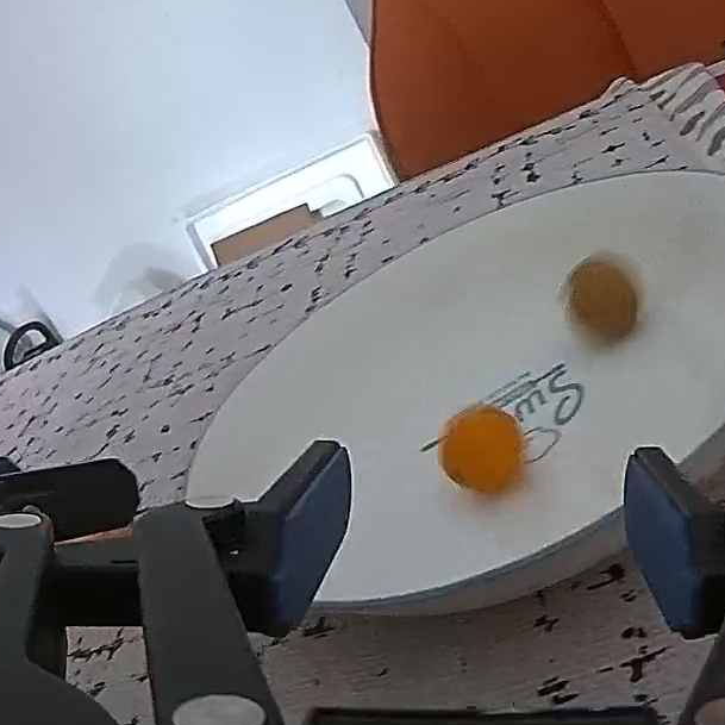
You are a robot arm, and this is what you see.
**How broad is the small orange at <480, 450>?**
around 1.0 inches

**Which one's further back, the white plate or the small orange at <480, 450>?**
the white plate

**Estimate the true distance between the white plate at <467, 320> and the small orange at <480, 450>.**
around 3.7 inches

